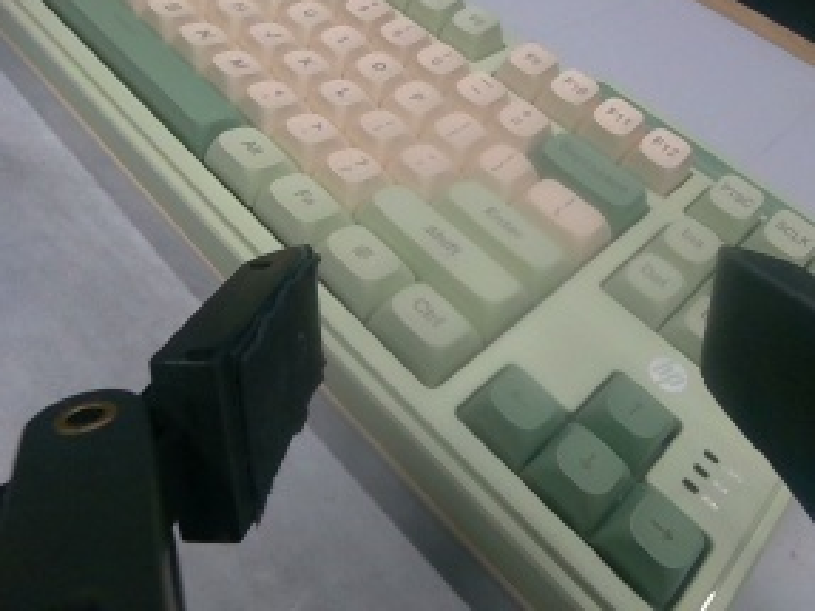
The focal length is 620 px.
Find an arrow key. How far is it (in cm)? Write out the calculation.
Pixel: (589, 453)
Edge pixels: (548, 445), (611, 507)
Span in pixels = sqrt((611 - 548)^2 + (507 - 445)^2) = 88 px
Physical span: about 1.7 cm
Depth = focal length * physical span / span in pixels = 620 * 1.7 / 88 = 12.0 cm
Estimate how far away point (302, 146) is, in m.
0.174
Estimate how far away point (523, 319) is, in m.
0.157
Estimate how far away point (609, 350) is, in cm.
15.6
